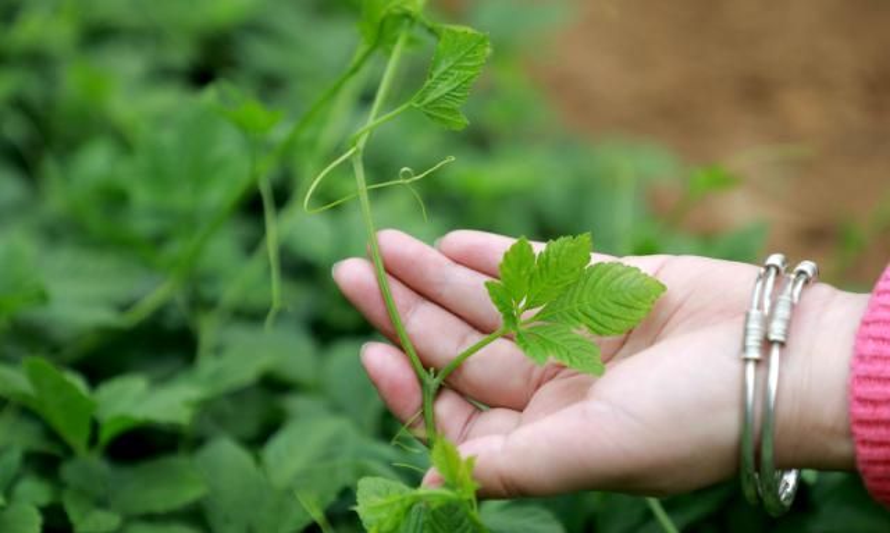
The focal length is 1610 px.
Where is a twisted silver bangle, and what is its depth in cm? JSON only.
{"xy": [751, 368], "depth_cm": 41.7}
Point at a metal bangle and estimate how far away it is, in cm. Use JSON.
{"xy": [779, 337], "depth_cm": 42.1}
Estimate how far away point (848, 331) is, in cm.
42.8
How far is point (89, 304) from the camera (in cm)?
57.2
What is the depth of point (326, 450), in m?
0.501
